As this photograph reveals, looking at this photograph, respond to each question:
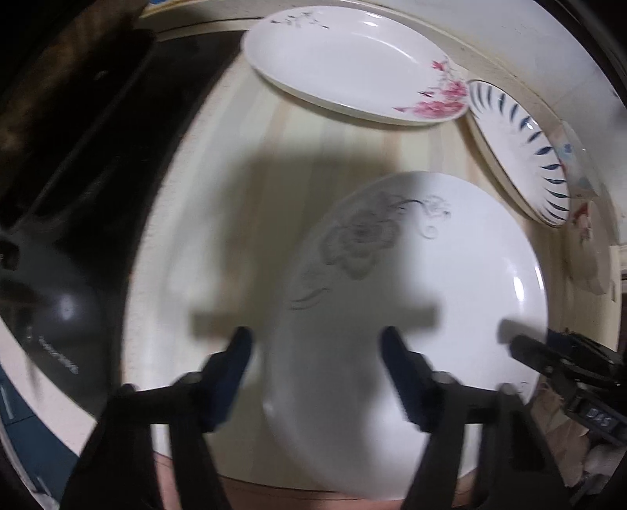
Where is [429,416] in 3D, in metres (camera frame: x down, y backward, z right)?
(0.048, -0.060, 0.037)

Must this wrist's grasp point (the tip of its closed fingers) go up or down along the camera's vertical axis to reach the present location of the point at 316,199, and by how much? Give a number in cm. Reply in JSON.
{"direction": "up", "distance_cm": 7.9}

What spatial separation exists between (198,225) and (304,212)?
70mm

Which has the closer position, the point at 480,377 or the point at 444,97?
the point at 480,377

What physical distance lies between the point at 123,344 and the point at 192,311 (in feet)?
0.216

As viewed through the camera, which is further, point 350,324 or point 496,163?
point 496,163

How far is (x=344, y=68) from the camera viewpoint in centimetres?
18.3

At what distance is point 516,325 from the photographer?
0.150 meters

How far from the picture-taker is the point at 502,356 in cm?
14.6

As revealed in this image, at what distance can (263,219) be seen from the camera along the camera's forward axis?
0.486 feet

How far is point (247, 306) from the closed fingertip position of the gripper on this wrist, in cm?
4.2

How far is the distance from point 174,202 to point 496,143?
324mm

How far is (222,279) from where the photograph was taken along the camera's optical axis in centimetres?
14.1

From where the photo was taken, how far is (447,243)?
149 mm

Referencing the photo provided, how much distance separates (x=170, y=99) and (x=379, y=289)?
23.5 cm

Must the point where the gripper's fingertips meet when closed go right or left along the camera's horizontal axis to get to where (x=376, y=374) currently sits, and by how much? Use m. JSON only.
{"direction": "right", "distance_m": 0.039}

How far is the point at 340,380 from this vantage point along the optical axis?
0.126 m

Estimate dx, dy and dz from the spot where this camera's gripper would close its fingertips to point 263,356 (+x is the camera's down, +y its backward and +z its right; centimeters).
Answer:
(1.8, -0.3, -2.9)

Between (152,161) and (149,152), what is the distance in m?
0.012

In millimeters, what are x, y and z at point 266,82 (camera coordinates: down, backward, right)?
(-168, -169, -43)

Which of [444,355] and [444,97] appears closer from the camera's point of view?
[444,355]

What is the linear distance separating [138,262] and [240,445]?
14.2cm

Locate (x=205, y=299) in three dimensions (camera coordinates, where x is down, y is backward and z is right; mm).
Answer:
(20, -138, -66)

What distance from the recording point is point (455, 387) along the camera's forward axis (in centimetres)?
6.4

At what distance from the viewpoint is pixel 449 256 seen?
0.493 ft
